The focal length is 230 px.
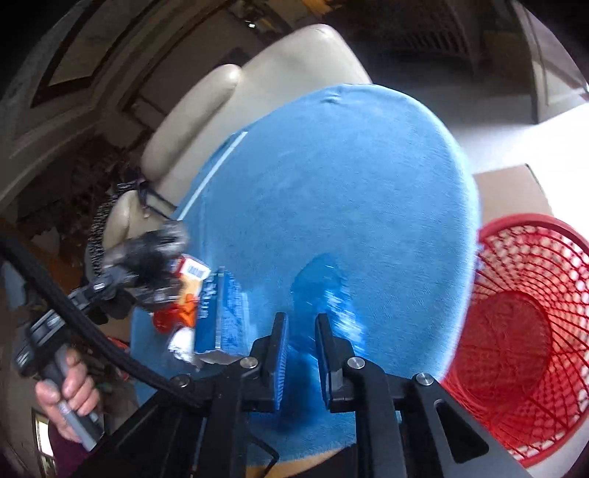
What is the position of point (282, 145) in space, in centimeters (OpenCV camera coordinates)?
(-3.2, -22.6, 40.9)

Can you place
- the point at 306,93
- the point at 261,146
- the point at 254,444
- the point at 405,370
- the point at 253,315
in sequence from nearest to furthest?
the point at 405,370
the point at 254,444
the point at 253,315
the point at 261,146
the point at 306,93

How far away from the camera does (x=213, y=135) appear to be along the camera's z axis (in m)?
0.674

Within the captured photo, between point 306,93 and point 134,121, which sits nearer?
point 306,93

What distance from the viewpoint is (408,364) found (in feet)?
0.424

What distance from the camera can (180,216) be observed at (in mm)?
654

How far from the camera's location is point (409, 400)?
0.211ft

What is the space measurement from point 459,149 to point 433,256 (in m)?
0.131

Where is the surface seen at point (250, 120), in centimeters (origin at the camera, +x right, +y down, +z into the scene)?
(-16.7, -47.8, 66.3)

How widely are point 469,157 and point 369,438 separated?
3.875 ft

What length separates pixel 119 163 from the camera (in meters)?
2.454

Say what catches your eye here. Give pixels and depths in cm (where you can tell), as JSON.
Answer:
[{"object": "black bag", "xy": [147, 250], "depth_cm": 19.7}, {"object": "red mesh basket", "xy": [515, 331]}, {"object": "crumpled blue plastic bag", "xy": [320, 291]}]

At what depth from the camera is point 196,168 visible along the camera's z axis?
74.3 cm

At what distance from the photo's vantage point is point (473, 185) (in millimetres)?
153

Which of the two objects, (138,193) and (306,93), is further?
(138,193)

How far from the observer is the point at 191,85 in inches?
119.50

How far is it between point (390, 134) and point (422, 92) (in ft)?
5.119

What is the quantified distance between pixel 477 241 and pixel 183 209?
76.7 cm
